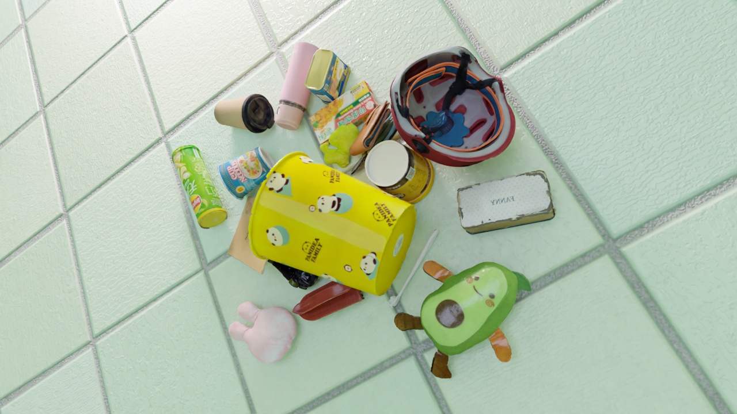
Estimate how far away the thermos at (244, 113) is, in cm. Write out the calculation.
Edge pixels: (214, 113), (274, 113)
True size parallel to the image plane ~ 14.5 cm
Apparent size = 274 - 214 = 60 px
Focal length ~ 530 px
Depth = focal length * true size / apparent size = 530 * 14.5 / 60 = 128.1 cm
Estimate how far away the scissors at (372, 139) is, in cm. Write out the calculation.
Edge pixels: (389, 108), (350, 173)
True size parallel to the image plane ~ 16.3 cm
Apparent size = sqrt((389 - 350)**2 + (173 - 108)**2) = 76 px
Depth = focal length * true size / apparent size = 530 * 16.3 / 76 = 113.7 cm
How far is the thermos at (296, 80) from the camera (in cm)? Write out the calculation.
Edge pixels: (309, 42), (285, 129)
True size parallel to the image plane ~ 21.0 cm
Apparent size = sqrt((309 - 285)**2 + (129 - 42)**2) = 90 px
Depth = focal length * true size / apparent size = 530 * 21.0 / 90 = 123.7 cm
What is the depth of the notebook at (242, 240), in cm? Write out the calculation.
Edge pixels: (248, 197), (262, 273)
True size parallel to the image plane ~ 17.1 cm
Apparent size = sqrt((262 - 248)**2 + (273 - 197)**2) = 77 px
Depth = focal length * true size / apparent size = 530 * 17.1 / 77 = 117.7 cm
